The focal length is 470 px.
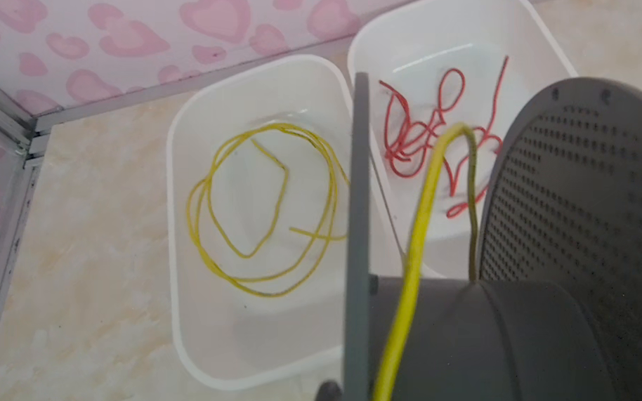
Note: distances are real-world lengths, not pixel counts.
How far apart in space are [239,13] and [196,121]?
13.3cm

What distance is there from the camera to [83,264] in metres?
0.470

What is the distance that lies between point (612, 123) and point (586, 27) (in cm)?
39.3

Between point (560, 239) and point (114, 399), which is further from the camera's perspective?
point (114, 399)

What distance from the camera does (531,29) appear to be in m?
0.371

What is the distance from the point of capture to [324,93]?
1.418 feet

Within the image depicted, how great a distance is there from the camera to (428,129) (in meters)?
0.414

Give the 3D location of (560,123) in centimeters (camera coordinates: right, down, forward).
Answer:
(7.1, -2.1, 13.3)

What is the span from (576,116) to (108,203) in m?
0.464

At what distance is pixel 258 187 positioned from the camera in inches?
17.64

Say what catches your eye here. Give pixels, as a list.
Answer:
- grey spool (532, 376)

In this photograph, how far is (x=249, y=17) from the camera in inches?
19.45

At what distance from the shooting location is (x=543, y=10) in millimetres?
447

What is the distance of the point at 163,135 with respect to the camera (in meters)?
0.510

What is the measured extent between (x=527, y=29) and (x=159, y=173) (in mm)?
373

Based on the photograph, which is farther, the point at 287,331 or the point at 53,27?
the point at 53,27

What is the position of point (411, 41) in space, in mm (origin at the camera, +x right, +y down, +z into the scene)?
(86, -143, 431)
